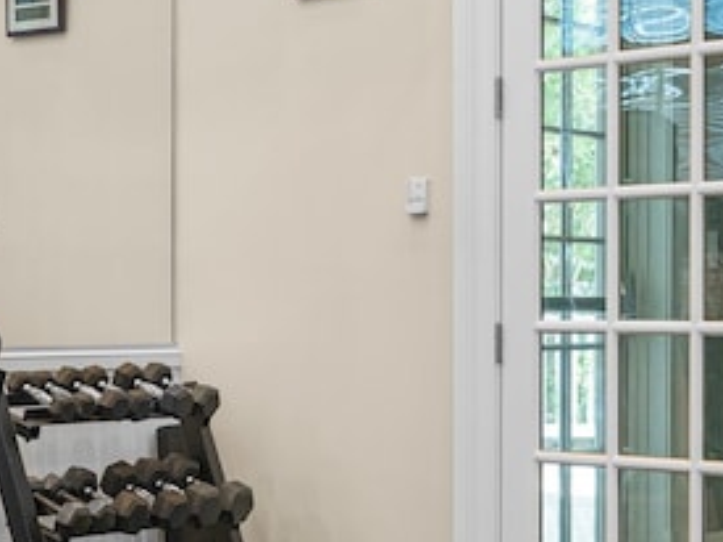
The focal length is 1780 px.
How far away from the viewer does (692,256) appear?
4.53 meters

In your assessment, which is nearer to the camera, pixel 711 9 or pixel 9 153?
pixel 711 9

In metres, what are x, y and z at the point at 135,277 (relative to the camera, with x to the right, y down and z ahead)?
(-0.72, 0.02, 5.66)

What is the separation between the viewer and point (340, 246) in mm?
5209

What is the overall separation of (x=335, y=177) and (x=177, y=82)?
755mm

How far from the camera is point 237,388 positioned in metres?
5.45

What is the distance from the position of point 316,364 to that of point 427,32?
102cm

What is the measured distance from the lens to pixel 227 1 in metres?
5.54

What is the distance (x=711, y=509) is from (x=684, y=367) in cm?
36

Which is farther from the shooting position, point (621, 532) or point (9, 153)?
point (9, 153)

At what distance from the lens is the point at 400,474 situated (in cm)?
507

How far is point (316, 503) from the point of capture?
5.25 meters

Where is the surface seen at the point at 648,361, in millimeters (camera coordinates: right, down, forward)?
(725, 232, 4629)

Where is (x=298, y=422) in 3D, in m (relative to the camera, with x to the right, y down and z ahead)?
(-0.19, 0.45, 5.31)

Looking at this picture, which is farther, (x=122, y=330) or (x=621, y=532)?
(x=122, y=330)

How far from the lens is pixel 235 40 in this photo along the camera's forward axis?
5.51 metres

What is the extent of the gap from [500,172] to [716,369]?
2.66 feet

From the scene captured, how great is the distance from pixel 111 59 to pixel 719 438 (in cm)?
237

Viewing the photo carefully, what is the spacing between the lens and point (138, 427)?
546 centimetres

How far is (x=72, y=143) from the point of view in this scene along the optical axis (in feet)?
18.9

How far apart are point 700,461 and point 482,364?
26.6 inches
